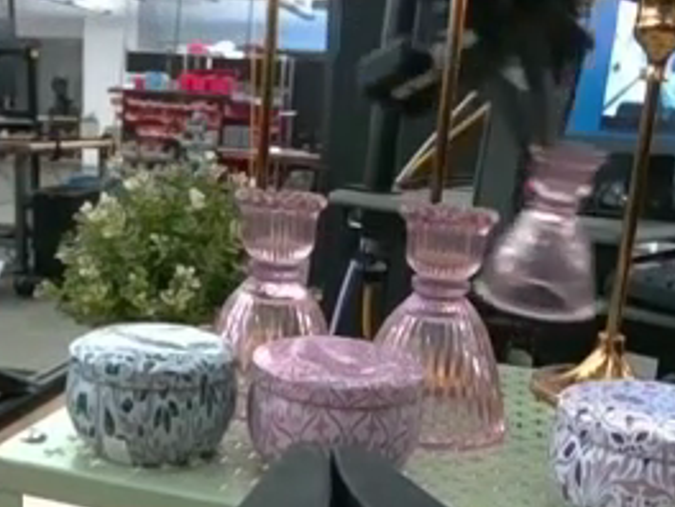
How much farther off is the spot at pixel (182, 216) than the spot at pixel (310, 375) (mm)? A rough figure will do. About 304 mm
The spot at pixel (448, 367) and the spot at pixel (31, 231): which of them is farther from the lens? The spot at pixel (31, 231)
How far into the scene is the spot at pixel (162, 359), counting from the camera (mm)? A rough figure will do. About 307 mm
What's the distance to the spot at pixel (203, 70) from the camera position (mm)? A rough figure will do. About 3966 mm
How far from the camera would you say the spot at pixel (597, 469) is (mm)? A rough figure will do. About 295 mm
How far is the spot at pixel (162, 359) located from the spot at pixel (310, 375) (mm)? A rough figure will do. About 56 mm
